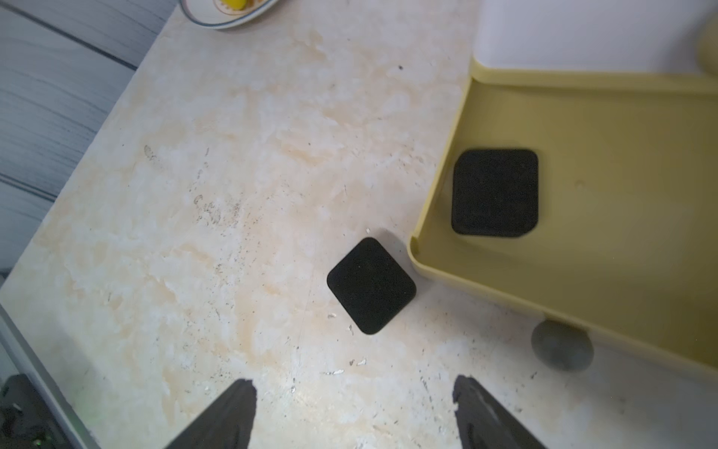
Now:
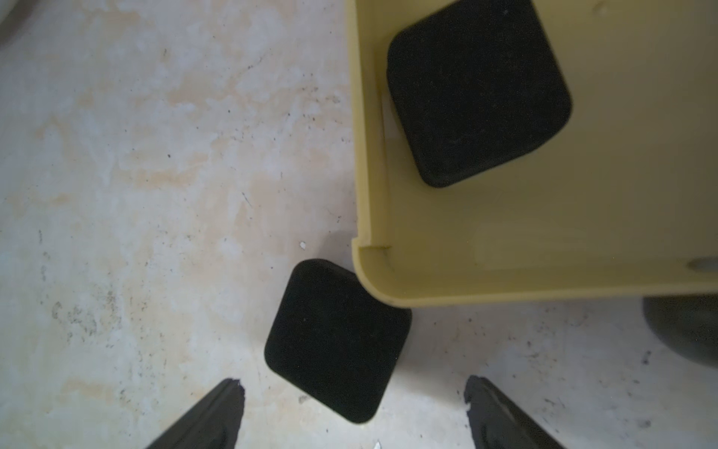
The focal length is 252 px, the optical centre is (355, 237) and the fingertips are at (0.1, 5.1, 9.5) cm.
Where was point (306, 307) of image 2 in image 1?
[361, 261]
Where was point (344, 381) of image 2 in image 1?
[366, 307]
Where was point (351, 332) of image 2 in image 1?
[381, 284]
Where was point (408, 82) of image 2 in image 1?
[463, 173]
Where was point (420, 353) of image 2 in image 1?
[410, 319]
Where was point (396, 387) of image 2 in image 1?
[389, 332]
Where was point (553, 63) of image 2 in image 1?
[537, 199]
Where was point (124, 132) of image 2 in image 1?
[287, 117]
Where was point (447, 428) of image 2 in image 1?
[409, 368]
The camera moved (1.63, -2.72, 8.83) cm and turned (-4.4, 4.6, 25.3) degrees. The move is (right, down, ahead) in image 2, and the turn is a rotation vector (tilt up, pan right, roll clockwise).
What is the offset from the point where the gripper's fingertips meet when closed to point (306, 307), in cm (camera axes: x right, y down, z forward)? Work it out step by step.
Same point in image 1: (361, 261)
Lens distortion: small
Corrected for the turn = (361, 261) rotated by (4.4, -4.6, -25.3) degrees = (347, 242)
Shift in y = 242 - 307 = -65 px
Pixels from centre = 242 - 237 = 5 px
Depth = (focal length * move down - pixels from centre * move ahead) / shift = (252 * (-2.72) - 5 * 8.83) / (-65) = (-685.44 - 44.15) / (-65) = -729.59 / (-65) = 11.2 cm
Right of the camera: about -2.2 cm
Down from the camera: about 2.9 cm
From the fingertips = (right, down, depth) - fingertips = (-2.2, 2.9, 11.2) - (0.1, 5.1, 9.5) = (-2.3, -2.2, 1.7) cm
Is that point where the fingertips would close? no
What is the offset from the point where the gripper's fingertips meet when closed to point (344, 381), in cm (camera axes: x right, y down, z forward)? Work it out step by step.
Same point in image 1: (366, 307)
Lens distortion: small
Corrected for the turn = (366, 307) rotated by (4.4, -4.6, -25.3) degrees = (370, 280)
Shift in y = 280 - 381 = -101 px
Pixels from centre = 280 - 237 = 43 px
Depth = (focal length * move down - pixels from centre * move ahead) / shift = (252 * (-2.72) - 43 * 8.83) / (-101) = (-685.44 - 379.69) / (-101) = -1065.13 / (-101) = 10.5 cm
Right of the camera: about -0.4 cm
Down from the camera: about 5.6 cm
From the fingertips = (right, down, depth) - fingertips = (-0.4, 5.6, 10.5) - (0.1, 5.1, 9.5) = (-0.5, 0.5, 1.0) cm
Is that point where the fingertips would close? maybe
